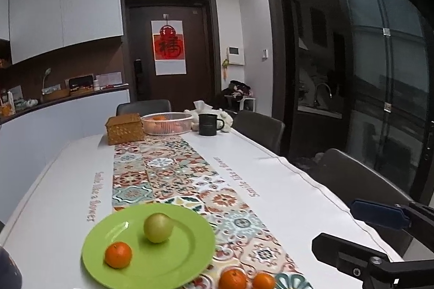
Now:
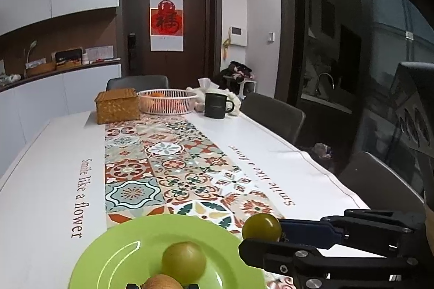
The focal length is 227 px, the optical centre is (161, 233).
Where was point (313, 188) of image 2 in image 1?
[281, 183]
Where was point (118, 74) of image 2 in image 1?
[127, 99]
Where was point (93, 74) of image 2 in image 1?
[104, 99]
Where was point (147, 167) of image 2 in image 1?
[144, 176]
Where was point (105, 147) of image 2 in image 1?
[114, 163]
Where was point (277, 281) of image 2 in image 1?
[230, 243]
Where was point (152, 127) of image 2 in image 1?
[153, 146]
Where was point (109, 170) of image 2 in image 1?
[116, 179]
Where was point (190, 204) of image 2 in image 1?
[173, 199]
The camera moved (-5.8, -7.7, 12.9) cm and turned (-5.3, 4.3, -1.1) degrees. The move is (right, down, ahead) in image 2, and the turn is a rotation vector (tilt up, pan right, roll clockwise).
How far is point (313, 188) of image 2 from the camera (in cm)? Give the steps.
In image 1: (281, 183)
Lens distortion: too large to triangulate
Estimated depth ≈ 42.7 cm
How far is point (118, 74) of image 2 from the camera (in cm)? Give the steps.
In image 1: (127, 99)
Lens distortion: too large to triangulate
Estimated depth ≈ 145.5 cm
